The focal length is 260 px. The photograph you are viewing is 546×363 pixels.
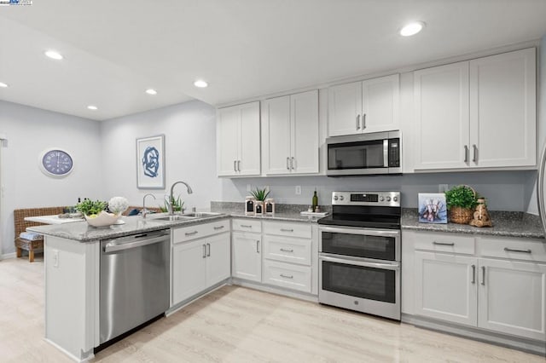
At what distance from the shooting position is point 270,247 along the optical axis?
9.92ft

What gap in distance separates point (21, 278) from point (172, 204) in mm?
2384

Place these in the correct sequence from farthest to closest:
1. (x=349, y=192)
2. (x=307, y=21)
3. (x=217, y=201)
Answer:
1. (x=217, y=201)
2. (x=349, y=192)
3. (x=307, y=21)

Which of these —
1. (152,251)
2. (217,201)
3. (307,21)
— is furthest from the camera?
(217,201)

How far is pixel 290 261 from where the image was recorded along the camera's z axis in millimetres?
2906

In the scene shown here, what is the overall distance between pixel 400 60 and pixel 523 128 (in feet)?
3.79

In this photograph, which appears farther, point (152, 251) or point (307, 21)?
point (152, 251)

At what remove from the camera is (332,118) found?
2.94 metres

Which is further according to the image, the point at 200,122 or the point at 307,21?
the point at 200,122

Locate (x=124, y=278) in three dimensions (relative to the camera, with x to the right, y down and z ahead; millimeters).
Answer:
(-1172, 767, 2072)

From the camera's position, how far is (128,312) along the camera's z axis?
211cm

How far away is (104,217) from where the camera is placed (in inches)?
86.0

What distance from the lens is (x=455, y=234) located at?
2141 millimetres

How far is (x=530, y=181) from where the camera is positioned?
2301 mm

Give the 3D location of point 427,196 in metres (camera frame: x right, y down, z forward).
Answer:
(1.45, 0.14, 2.45)

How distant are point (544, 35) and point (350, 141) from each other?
1665mm

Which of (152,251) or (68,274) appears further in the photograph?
(152,251)

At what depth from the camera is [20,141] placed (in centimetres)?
455

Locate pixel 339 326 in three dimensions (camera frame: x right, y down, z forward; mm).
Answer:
(594, 1291, 2322)

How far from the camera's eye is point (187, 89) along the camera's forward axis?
10.4 feet

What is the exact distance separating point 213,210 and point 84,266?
2210 mm

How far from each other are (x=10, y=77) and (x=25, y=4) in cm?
253

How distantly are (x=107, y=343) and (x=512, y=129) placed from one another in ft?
12.2
